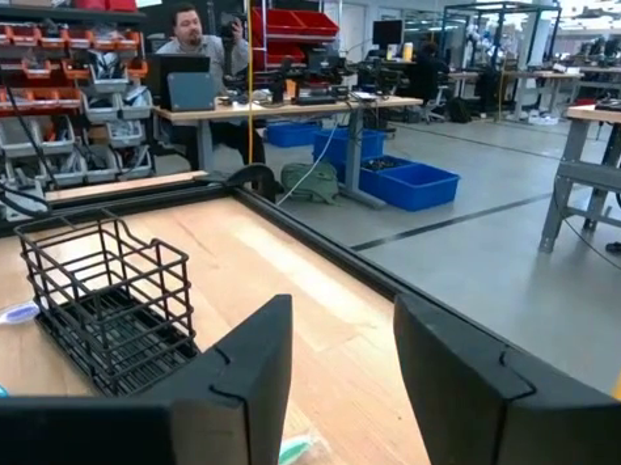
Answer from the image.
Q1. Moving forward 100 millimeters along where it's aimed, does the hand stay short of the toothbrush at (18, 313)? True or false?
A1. True

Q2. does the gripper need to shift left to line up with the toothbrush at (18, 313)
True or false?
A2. True

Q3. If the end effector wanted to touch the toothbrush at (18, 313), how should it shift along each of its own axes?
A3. Left: 278 millimeters, down: 150 millimeters, forward: 247 millimeters

